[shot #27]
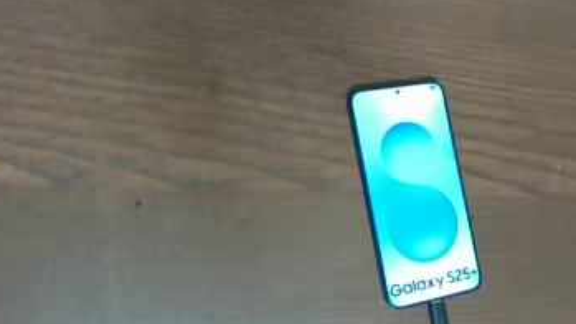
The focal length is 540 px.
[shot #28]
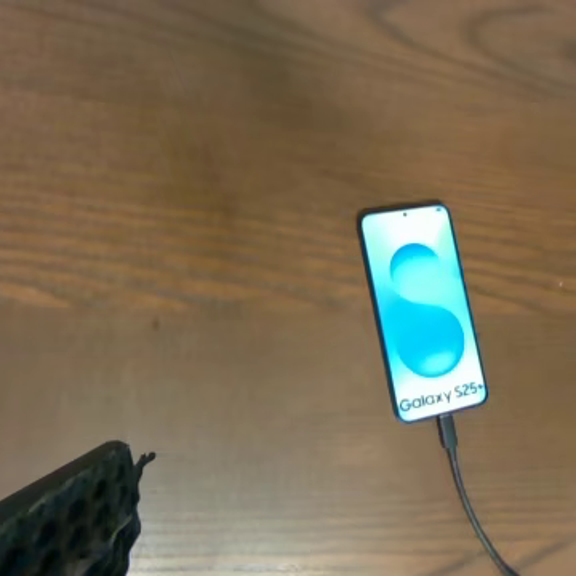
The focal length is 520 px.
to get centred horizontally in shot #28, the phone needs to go left.
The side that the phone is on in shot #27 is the right.
